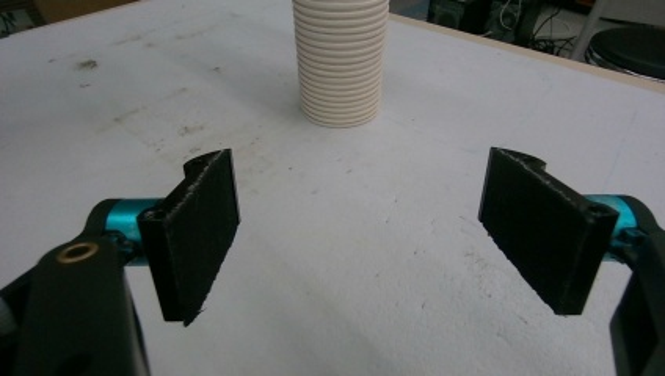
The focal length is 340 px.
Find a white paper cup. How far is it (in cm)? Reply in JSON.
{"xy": [341, 25], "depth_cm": 23.3}
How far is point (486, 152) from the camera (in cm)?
26.5
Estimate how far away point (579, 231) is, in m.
0.071
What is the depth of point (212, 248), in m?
0.092
